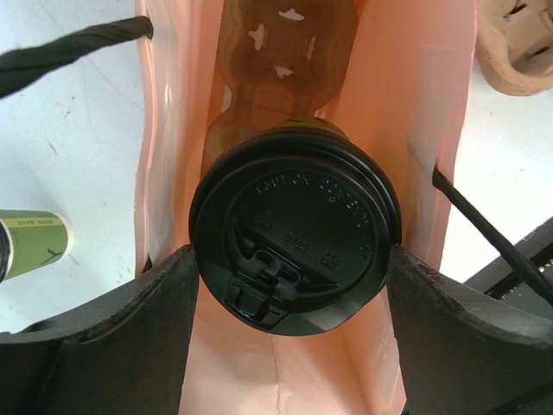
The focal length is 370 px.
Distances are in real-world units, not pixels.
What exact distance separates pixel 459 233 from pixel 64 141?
18.96 inches

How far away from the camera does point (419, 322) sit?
0.338ft

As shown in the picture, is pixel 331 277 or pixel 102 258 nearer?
pixel 331 277

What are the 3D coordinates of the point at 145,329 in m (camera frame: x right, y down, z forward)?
(-0.032, 0.030, 0.092)

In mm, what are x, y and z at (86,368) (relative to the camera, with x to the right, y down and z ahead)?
(-33, 28, 67)

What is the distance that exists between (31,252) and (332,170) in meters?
0.41

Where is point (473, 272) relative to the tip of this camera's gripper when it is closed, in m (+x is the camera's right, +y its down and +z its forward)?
(0.201, 0.051, 0.231)

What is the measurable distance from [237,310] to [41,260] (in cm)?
37.9

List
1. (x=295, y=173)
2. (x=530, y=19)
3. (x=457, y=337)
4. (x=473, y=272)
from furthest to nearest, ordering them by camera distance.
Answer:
(x=473, y=272) > (x=530, y=19) > (x=295, y=173) > (x=457, y=337)

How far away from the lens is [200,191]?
0.451 feet

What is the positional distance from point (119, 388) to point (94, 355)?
0.01 metres

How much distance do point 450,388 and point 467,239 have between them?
33.9 centimetres

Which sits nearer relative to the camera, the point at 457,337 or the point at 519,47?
the point at 457,337

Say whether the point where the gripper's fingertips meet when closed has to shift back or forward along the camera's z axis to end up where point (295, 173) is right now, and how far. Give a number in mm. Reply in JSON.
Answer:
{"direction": "back", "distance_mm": 19}

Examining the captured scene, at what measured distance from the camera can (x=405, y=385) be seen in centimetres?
11.7

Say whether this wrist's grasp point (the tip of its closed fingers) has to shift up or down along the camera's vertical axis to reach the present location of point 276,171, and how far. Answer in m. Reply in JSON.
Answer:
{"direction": "up", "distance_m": 0.031}

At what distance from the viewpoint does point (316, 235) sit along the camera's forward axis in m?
0.14

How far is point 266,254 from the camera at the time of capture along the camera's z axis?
142 mm

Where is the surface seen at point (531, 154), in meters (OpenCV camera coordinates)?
(0.260, -0.054, 0.361)

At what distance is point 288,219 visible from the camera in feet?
0.45

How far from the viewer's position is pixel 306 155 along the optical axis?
0.13 meters

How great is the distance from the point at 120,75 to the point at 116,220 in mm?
175

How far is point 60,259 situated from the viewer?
1.604ft

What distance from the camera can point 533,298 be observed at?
0.36 metres

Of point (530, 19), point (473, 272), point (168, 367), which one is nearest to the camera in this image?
point (168, 367)

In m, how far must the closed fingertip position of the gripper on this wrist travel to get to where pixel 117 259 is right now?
0.38

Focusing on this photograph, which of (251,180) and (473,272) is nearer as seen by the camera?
(251,180)
